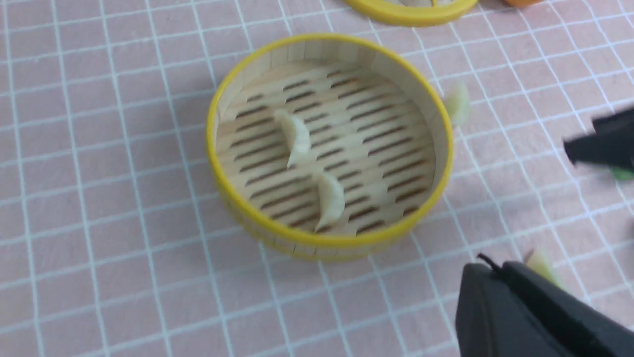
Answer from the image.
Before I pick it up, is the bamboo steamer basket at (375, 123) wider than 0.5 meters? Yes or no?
No.

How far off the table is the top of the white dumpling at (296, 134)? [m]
Its top is 0.032 meters up.

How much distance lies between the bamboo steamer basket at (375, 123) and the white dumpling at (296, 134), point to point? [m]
I'd say 0.080 meters.

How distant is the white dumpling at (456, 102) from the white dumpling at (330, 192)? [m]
0.190 meters

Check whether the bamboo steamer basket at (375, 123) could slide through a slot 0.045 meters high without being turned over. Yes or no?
No.

